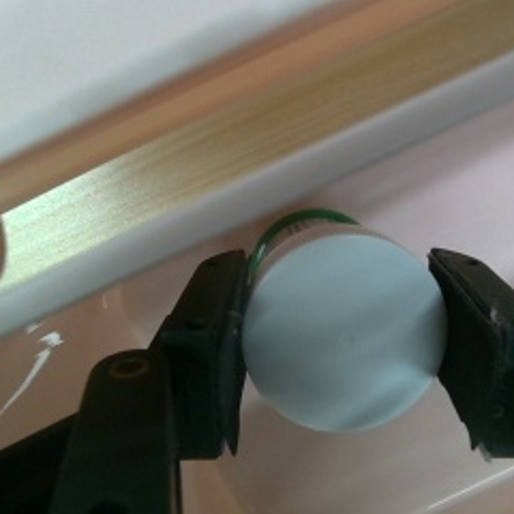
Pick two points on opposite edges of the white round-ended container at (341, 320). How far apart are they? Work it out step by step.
True size ≈ 3.9 cm
Edges: (243, 321), (444, 321)
Apparent size = 444 - 243 = 201 px
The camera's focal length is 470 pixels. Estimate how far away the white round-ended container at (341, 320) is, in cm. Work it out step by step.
Distance from the camera = focal length · true size / apparent size = 470 · 3.9 / 201 = 9.1 cm
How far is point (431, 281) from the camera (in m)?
0.089
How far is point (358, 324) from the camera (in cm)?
8.8
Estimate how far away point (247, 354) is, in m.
0.089
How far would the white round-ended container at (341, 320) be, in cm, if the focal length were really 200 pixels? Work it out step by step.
Distance from the camera = focal length · true size / apparent size = 200 · 3.9 / 201 = 3.9 cm
